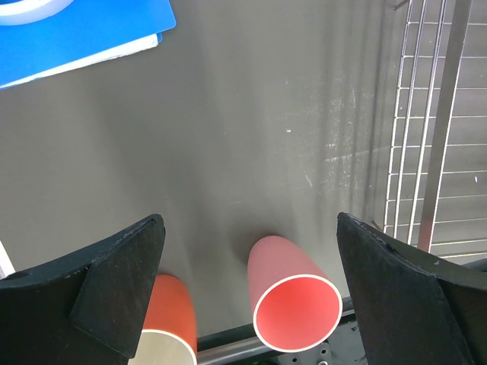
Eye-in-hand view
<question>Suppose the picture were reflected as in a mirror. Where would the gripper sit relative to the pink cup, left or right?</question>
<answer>Right.</answer>
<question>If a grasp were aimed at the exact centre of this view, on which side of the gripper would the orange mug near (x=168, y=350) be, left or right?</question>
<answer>Left.</answer>
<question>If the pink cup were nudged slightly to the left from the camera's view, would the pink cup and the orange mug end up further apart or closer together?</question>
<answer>Closer together.</answer>
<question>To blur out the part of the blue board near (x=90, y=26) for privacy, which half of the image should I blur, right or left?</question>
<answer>Left.</answer>
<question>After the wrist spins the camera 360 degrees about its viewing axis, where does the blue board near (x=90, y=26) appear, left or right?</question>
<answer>Left.</answer>
